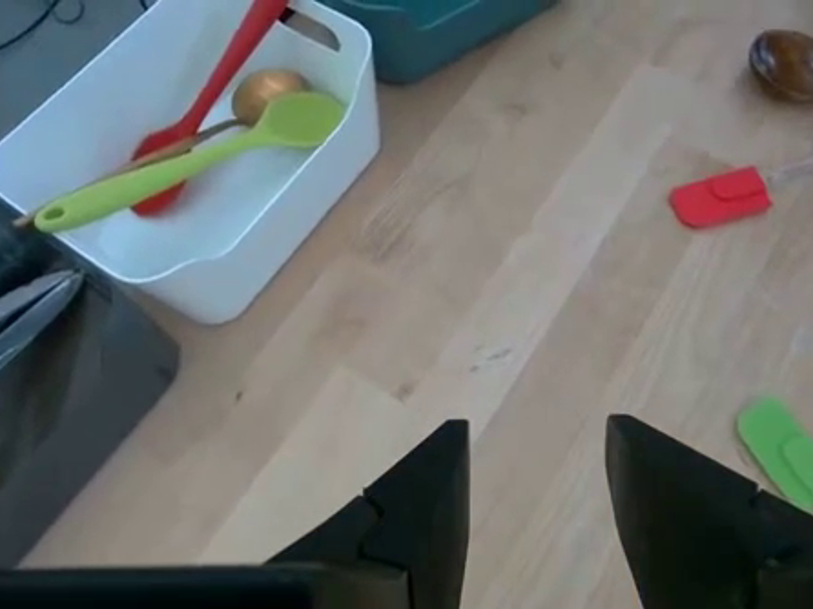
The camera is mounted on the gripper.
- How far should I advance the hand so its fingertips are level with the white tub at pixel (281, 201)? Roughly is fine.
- ~25 centimetres
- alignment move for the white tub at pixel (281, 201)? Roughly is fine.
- Left 12 centimetres and up 1 centimetre
